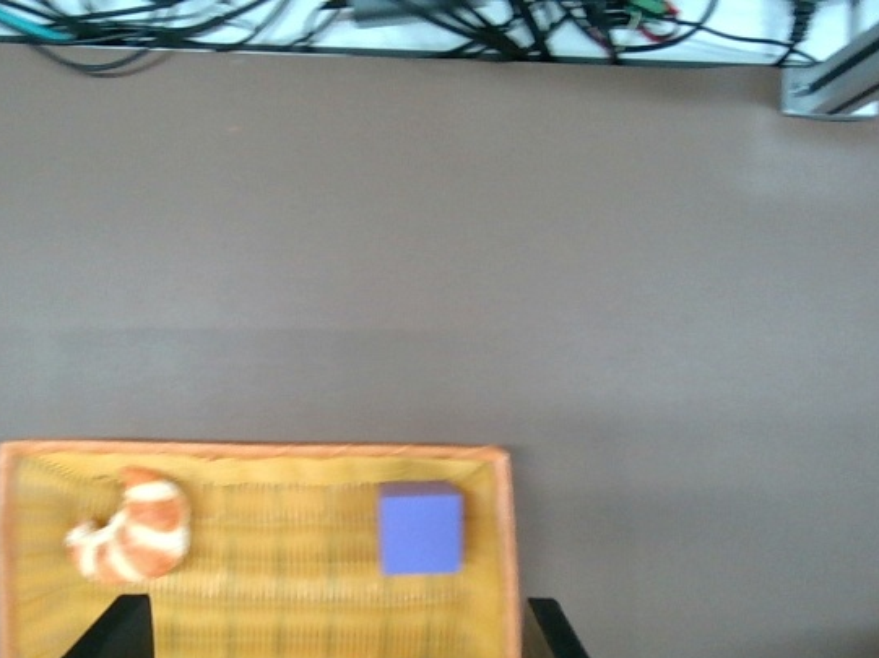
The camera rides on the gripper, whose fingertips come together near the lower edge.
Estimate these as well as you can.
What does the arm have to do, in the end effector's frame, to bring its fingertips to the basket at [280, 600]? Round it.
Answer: Left by 3 inches / down by 6 inches / forward by 14 inches.
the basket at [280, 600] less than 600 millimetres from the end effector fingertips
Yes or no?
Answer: Yes.
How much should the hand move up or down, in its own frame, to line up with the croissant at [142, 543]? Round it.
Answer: Down by 3 inches.
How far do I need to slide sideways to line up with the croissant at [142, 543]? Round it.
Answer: Left by 7 inches.
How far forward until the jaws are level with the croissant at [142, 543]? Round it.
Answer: 13 inches.
